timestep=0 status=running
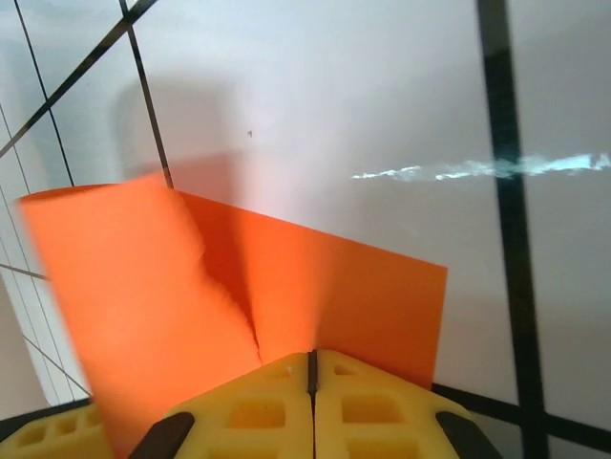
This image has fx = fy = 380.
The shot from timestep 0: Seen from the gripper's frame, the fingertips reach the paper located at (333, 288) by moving 0.4 cm right, 2.3 cm up and 0.3 cm forward.
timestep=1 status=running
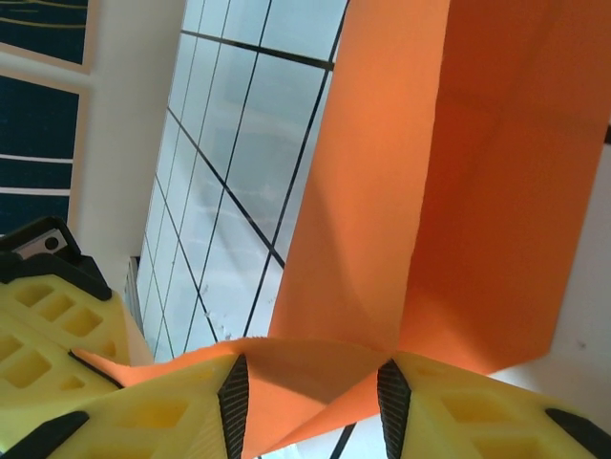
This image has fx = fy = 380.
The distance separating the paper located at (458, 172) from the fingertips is 6.9 cm.
